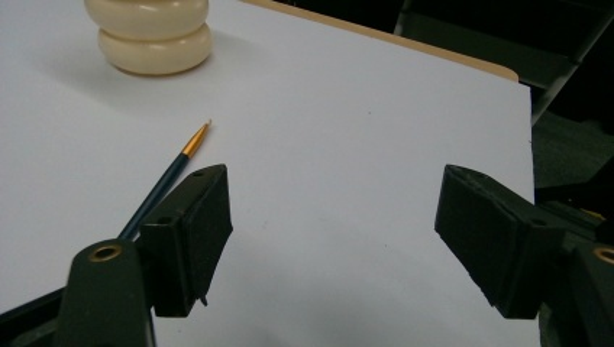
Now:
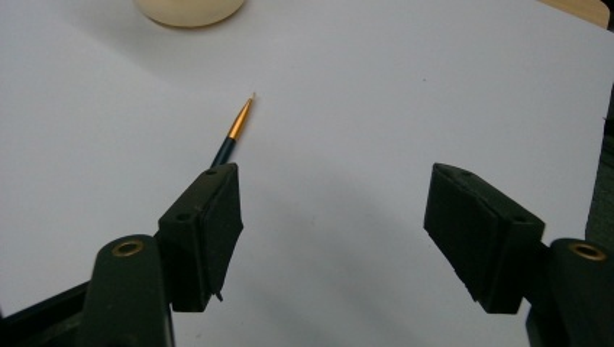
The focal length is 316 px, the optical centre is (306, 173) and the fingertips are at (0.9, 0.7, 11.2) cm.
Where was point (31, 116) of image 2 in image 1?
out of view
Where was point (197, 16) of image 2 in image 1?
[162, 63]
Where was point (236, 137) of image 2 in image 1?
[189, 154]
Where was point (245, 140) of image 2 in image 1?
[198, 159]
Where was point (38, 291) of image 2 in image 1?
out of view
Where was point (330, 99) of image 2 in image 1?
[284, 126]
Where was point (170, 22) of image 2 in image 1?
[136, 70]
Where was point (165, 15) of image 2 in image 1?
[132, 62]
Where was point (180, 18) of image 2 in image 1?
[147, 66]
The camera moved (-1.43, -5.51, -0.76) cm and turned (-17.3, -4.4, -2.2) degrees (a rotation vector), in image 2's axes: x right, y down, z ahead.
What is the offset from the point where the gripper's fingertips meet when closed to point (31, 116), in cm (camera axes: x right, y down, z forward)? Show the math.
Match in image 1: out of view, so can't triangulate
Depth by eye ≈ 22.1 cm
Right of the camera ≈ -19.5 cm
Down from the camera ≈ -4.0 cm
From the fingertips = (right, down, depth) − fingertips = (-19.5, -4.0, 22.1) − (0.9, 0.7, 11.2) = (-20.4, -4.7, 10.9) cm
Between the fingers? no
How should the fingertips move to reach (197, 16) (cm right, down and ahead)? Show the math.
Match in image 1: (162, 63)
Lens distortion: small
Without the rotation = (162, 63) rotated by (17.3, 4.4, 2.2) degrees = (175, -61)
Shift in y = -61 − 16 = -77 px
Pixels from centre = -61 − 173 = -234 px
Depth = (focal length × move down − pixels from centre × move ahead) / shift = (316 × (-5.51) − (-234) × (-0.76)) / (-77) = (-1741.16 − 177.84) / (-77) = -1919 / (-77) = 24.9 cm
Right of the camera = (x − centre x) × depth / focal length = (197 − 306) × 24.9 / 316 = -8.6 cm
Down from the camera = (y − centre y) × depth / focal length = (16 − 173) × 24.9 / 316 = -12.4 cm
From the fingertips = (right, down, depth) − fingertips = (-8.6, -12.4, 24.9) − (0.9, 0.7, 11.2) = (-9.5, -13.1, 13.7) cm
Between the fingers? no
